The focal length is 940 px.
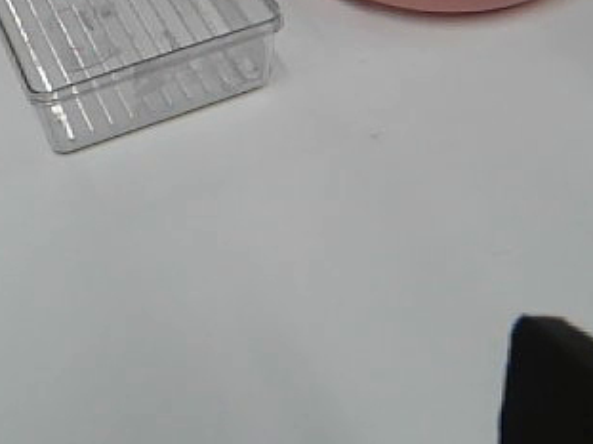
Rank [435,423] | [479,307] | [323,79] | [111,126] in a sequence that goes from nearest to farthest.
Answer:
[435,423] < [479,307] < [111,126] < [323,79]

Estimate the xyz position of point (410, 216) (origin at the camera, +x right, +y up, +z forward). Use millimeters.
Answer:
(53, 3, 454)

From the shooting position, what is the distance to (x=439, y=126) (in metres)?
0.489

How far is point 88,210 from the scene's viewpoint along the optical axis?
1.459ft

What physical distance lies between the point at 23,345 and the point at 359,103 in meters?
0.212

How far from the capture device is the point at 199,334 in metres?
0.408

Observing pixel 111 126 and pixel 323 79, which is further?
pixel 323 79

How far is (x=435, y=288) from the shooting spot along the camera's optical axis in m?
0.429

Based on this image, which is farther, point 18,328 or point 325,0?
point 325,0

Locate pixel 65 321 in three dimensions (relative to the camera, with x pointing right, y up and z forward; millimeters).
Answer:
(-101, -44, 408)

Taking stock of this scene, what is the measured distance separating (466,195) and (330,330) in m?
0.101

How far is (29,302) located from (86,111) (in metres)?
0.099

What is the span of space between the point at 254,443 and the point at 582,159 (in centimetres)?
21.9

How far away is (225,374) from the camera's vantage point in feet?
1.307

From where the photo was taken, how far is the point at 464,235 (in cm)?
44.8

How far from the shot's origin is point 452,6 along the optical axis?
527 mm

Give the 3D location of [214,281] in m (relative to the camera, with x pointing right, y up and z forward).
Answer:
(-0.037, -0.027, 0.426)

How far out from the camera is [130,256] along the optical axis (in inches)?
16.95

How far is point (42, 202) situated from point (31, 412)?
109 mm

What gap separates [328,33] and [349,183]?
108mm

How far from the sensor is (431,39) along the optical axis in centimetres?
52.7

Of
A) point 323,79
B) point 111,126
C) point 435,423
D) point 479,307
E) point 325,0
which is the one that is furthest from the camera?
point 325,0

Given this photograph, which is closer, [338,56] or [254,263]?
[254,263]
